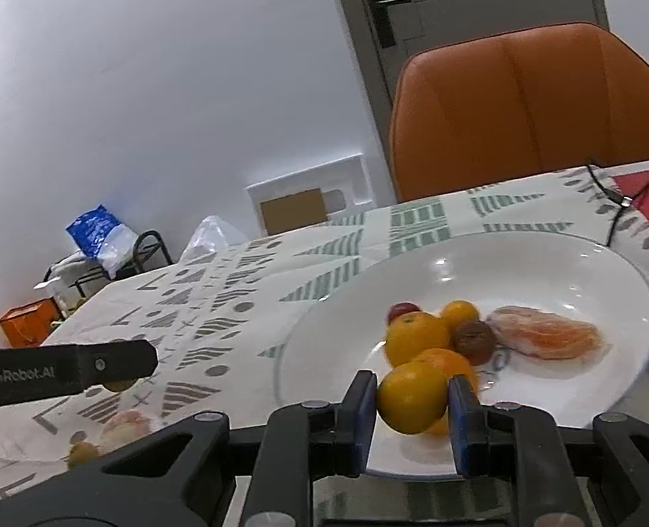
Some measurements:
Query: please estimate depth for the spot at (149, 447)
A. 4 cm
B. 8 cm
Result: B. 8 cm
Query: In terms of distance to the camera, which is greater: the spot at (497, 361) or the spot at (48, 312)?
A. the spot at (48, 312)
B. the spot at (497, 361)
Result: A. the spot at (48, 312)
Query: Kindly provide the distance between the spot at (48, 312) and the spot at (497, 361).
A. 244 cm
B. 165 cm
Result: A. 244 cm
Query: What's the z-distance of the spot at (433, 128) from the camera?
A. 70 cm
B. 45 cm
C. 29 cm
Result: A. 70 cm
